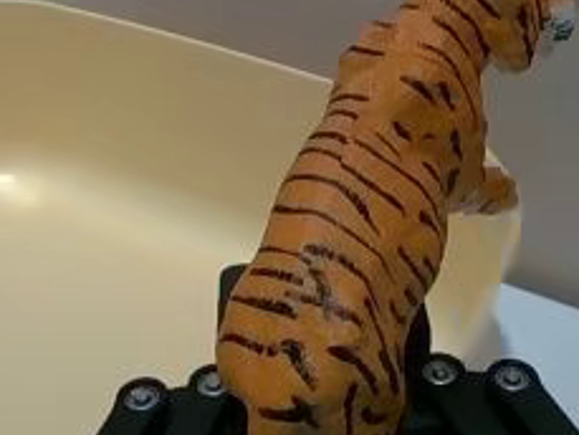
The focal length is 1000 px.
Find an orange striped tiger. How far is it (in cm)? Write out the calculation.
Pixel: (335, 284)
Edges: (284, 177), (441, 252)
Span in pixels = sqrt((441 - 284)^2 + (252 - 177)^2) = 174 px
Actual span: about 2.7 cm
Depth = focal length * actual span / span in pixels = 1000 * 2.7 / 174 = 15.5 cm
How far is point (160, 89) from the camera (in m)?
0.37
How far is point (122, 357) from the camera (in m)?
0.34
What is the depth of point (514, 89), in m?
0.33
